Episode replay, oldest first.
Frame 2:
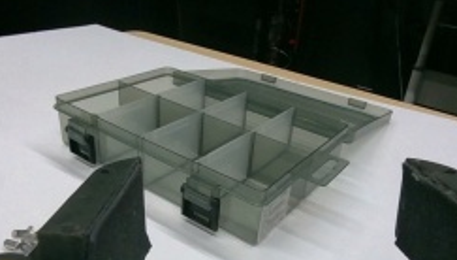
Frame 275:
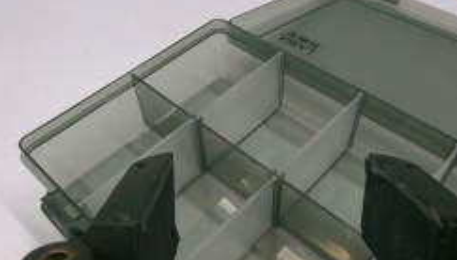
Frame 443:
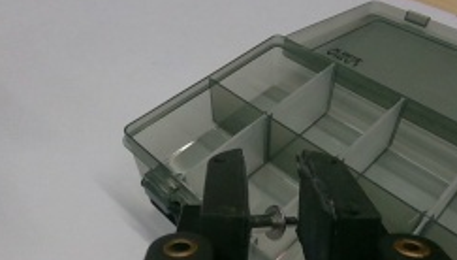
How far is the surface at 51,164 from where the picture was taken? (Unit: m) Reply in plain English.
The range from the camera to the surface at 51,164 is 0.263 m.
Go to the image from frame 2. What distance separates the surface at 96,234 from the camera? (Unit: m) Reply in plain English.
The estimated depth of the surface at 96,234 from the camera is 0.067 m.
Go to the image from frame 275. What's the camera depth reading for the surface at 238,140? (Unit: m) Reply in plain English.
The distance from the camera to the surface at 238,140 comes out to 0.226 m.
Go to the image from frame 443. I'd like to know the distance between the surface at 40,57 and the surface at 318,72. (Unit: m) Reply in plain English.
The 3D distance between the surface at 40,57 and the surface at 318,72 comes to 0.231 m.
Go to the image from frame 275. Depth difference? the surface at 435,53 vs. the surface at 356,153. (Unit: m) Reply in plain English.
The front-to-back separation from the surface at 356,153 back to the surface at 435,53 is 0.051 m.
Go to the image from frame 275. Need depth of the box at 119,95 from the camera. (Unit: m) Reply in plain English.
The box at 119,95 lies at roughly 0.211 m from the camera.
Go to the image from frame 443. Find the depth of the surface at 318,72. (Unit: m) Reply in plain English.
The camera sees the surface at 318,72 at a depth of 0.271 m.
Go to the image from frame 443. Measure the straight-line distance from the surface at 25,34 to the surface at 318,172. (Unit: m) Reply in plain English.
A string stretched from the surface at 25,34 to the surface at 318,172 would measure 0.364 m.
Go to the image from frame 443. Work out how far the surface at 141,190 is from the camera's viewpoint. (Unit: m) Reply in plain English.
The estimated depth of the surface at 141,190 from the camera is 0.244 m.
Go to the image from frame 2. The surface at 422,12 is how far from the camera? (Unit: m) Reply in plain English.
The surface at 422,12 lies at roughly 1.688 m from the camera.
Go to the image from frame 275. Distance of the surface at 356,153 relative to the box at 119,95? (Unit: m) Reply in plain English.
In the real scene, the box at 119,95 and the surface at 356,153 are separated by 0.128 m, point to point.
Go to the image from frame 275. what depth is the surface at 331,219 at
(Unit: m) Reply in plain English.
Along the camera's viewing axis, the surface at 331,219 is 0.151 m out.
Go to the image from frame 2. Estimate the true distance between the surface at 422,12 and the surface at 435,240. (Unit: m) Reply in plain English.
In the real scene, the surface at 422,12 and the surface at 435,240 are separated by 1.843 m, point to point.
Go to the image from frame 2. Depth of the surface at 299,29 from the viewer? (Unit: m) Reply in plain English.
The scene depth at the surface at 299,29 is 1.742 m.
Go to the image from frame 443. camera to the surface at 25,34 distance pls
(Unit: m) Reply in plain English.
From where the picture was taken, the surface at 25,34 is about 0.375 m away.
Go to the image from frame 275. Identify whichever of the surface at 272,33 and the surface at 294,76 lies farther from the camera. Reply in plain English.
Between the surface at 272,33 and the surface at 294,76, the one lying at greater depth is the surface at 272,33.
